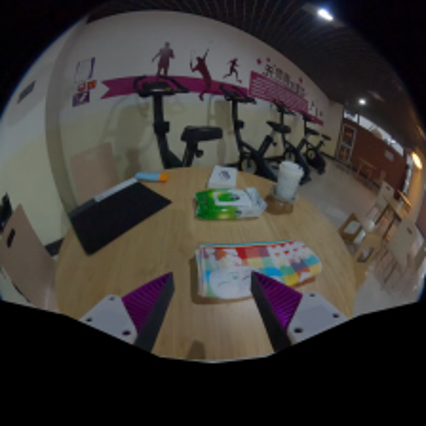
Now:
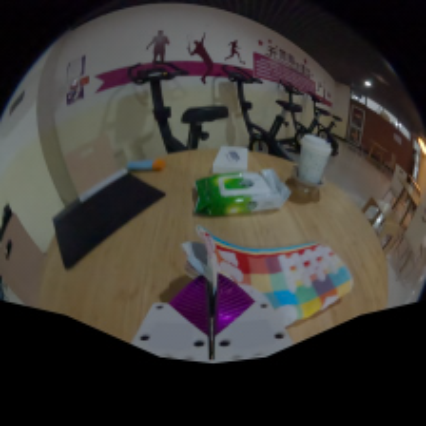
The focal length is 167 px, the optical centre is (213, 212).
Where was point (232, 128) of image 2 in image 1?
[224, 144]
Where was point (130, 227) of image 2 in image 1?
[145, 224]
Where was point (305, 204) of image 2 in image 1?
[279, 215]
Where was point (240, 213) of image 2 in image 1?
[229, 219]
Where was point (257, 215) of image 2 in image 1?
[241, 221]
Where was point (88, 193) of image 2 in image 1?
[103, 194]
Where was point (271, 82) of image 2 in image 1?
[264, 101]
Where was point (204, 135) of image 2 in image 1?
[199, 153]
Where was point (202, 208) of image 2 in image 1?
[201, 214]
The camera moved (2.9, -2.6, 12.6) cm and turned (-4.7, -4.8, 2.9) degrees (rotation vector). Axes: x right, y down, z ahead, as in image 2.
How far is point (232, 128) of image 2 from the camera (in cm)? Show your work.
Match in image 1: (224, 144)
Lens distortion: too large to triangulate
Depth ≈ 227.8 cm
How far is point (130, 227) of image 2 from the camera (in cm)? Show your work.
Match in image 1: (145, 224)
Lens distortion: too large to triangulate
Depth ≈ 33.2 cm
